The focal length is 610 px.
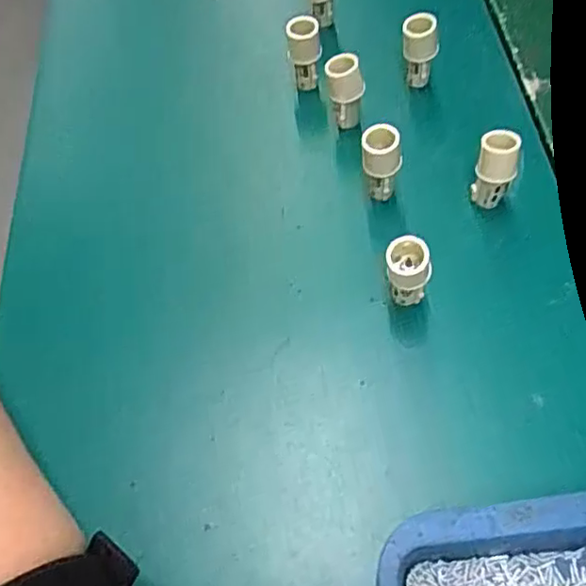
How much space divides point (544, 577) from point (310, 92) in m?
0.288

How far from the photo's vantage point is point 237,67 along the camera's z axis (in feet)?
1.546

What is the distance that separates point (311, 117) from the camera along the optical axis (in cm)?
39.3

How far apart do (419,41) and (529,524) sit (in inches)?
10.11

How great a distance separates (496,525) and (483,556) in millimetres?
20

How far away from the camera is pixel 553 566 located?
236 millimetres

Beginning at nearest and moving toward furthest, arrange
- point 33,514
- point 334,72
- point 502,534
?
point 33,514 → point 502,534 → point 334,72

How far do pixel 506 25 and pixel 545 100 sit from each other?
0.214 ft

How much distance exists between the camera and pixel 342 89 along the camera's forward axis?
33.7 centimetres

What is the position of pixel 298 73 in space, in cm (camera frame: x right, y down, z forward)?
(0.3, -13.4, 37.0)

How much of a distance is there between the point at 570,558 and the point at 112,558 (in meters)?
0.174

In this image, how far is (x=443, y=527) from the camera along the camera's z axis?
0.229 meters

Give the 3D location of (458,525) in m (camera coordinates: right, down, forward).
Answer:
(0.062, 0.087, 0.229)

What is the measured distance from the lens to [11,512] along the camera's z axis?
7.96 inches

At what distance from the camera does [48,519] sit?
0.207 metres

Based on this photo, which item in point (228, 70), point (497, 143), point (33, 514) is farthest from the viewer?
point (228, 70)

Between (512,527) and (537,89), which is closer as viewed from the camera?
(512,527)

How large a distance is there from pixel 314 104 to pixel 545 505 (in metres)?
0.266

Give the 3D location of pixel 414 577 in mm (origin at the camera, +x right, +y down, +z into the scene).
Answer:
(46, 108, 232)

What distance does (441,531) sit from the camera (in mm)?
228

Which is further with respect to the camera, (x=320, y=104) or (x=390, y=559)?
(x=320, y=104)

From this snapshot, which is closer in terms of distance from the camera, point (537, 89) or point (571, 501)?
point (571, 501)

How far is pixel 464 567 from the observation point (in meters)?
0.237
